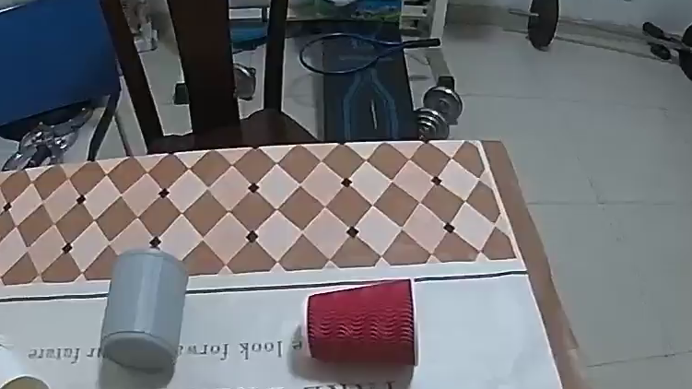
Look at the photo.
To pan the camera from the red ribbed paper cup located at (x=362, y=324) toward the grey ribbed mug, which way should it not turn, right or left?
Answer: Right
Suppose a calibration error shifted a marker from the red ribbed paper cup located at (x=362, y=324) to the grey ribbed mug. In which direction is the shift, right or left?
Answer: Left
